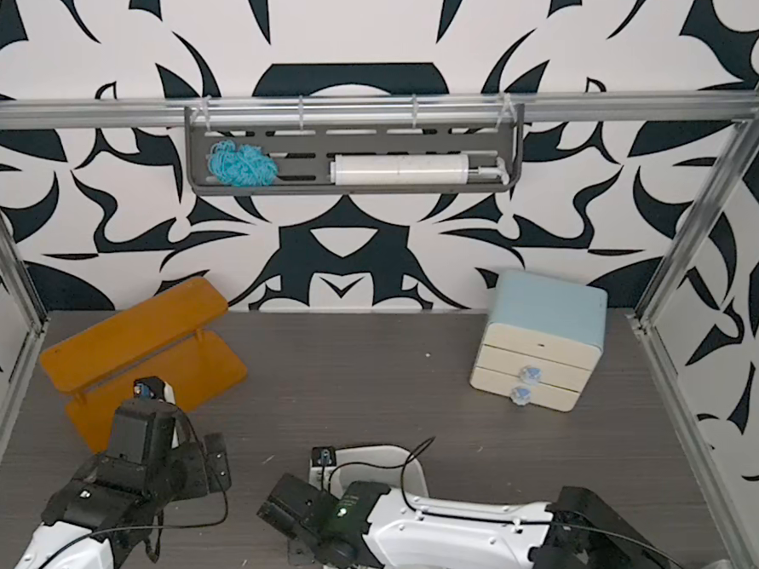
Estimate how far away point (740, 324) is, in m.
1.010
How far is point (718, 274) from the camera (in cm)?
105.8
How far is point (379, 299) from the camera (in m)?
1.239
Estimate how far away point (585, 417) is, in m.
1.078
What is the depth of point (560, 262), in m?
1.180
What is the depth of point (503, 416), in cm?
109.7
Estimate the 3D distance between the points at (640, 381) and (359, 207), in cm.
57.9
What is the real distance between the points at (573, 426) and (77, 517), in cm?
81.6
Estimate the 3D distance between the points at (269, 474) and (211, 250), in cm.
41.7
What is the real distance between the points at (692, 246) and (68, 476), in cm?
106.9
